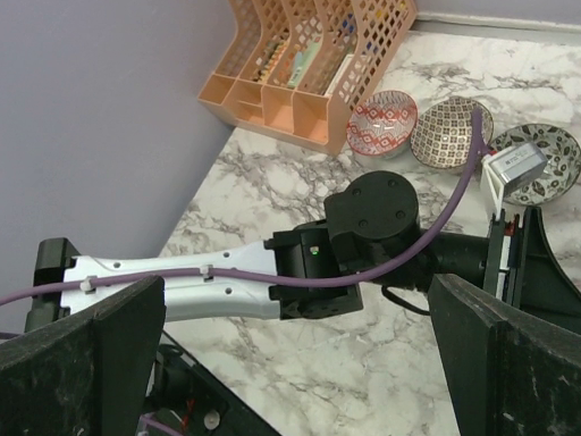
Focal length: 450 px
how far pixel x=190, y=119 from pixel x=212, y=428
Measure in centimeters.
Around 58.8cm.
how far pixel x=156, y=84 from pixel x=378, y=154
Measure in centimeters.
Around 45.3cm.
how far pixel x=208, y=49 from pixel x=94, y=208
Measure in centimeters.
Around 38.2cm.
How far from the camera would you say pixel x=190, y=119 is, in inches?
The depth is 36.9in.
